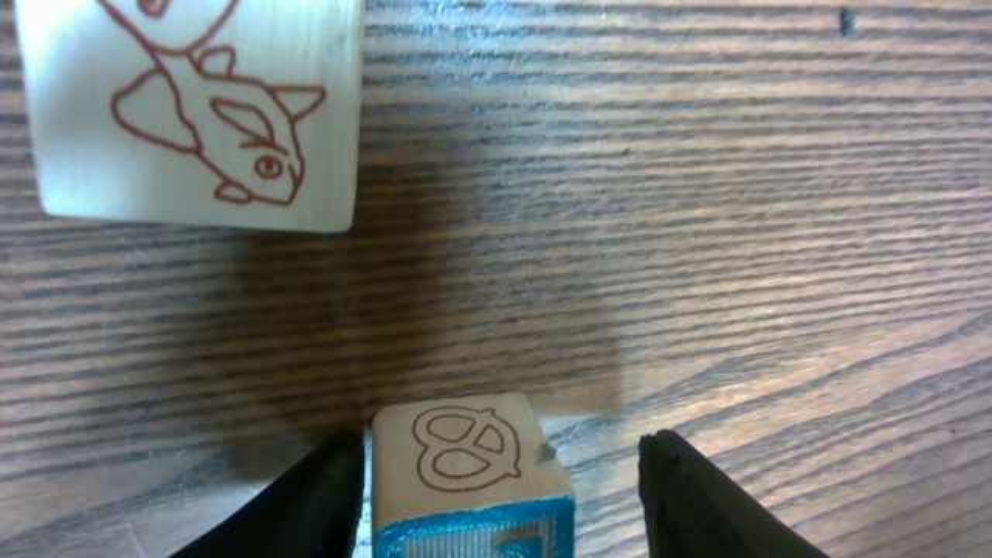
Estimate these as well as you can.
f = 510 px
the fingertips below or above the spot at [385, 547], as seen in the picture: above
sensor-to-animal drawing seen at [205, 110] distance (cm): 4.9
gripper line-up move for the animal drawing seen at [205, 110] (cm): 2.8 left / 6.6 up
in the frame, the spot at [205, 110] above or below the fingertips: above
